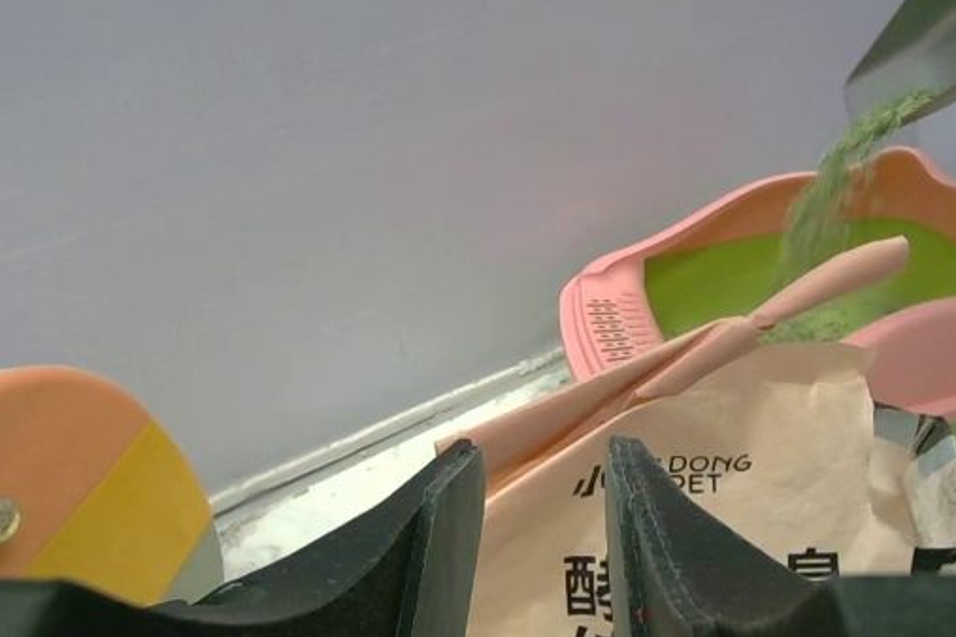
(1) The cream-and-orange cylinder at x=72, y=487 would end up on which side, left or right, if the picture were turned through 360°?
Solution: left
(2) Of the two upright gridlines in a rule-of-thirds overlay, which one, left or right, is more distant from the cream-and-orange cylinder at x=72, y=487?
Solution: right
